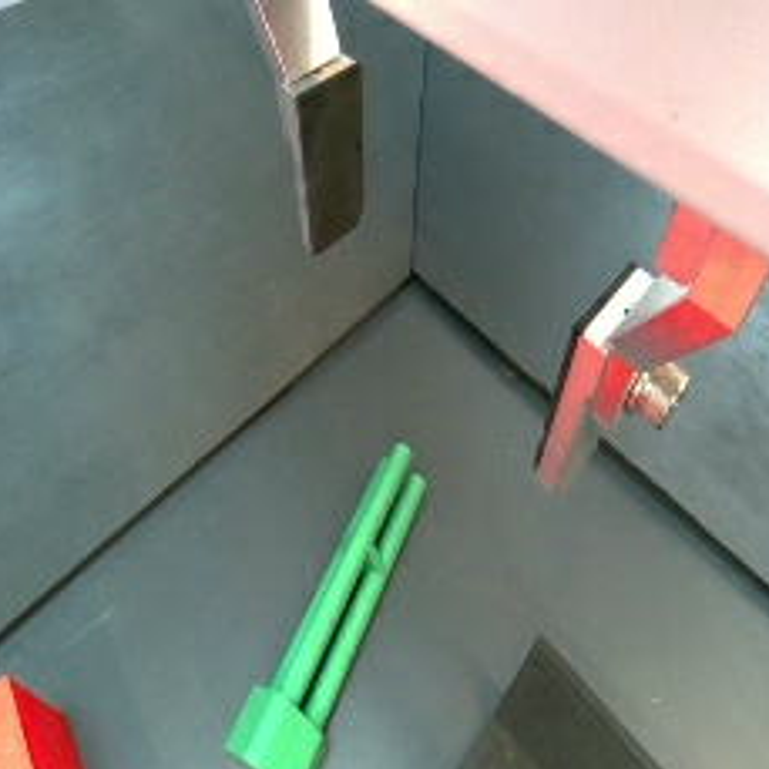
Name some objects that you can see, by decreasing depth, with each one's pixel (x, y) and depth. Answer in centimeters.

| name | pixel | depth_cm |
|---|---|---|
| green plastic part | [344, 575] | 27.0 |
| green plastic part | [327, 686] | 26.0 |

